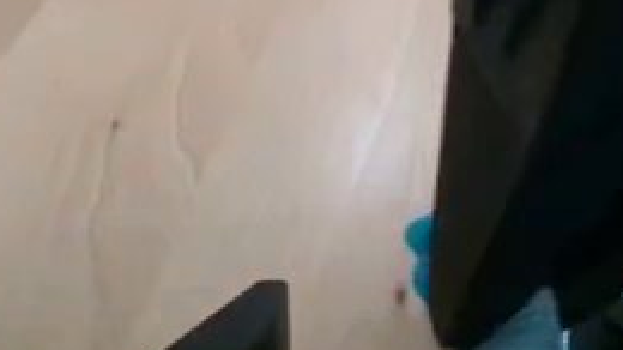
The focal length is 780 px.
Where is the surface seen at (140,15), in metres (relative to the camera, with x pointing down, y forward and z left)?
(-0.036, 0.178, 0.038)

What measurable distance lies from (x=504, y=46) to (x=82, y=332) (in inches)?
3.38

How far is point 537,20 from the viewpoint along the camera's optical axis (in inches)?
2.54

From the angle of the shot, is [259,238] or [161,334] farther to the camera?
[259,238]

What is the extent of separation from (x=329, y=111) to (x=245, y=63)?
22 millimetres

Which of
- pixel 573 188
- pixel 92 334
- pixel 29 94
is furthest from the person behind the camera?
pixel 29 94

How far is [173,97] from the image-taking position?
0.17 m

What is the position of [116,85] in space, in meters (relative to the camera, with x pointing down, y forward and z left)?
(-0.018, 0.162, 0.039)

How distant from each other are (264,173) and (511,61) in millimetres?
98

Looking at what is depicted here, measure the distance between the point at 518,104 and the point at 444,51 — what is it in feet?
0.50

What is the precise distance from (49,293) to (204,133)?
0.05m

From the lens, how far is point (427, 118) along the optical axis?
0.646ft

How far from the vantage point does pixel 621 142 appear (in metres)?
0.07

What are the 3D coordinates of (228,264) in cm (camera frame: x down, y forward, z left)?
(1.7, 14.6, 1.5)

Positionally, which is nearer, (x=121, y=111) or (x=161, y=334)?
(x=161, y=334)

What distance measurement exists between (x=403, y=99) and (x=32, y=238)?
0.10 metres

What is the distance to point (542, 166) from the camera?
0.07m

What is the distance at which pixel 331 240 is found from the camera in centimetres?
15.9

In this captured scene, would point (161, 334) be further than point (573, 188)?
Yes

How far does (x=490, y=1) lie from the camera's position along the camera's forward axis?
7.0cm

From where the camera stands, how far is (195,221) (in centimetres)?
14.8

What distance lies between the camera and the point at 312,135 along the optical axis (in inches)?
6.95

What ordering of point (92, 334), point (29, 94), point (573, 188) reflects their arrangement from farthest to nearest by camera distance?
point (29, 94) → point (92, 334) → point (573, 188)
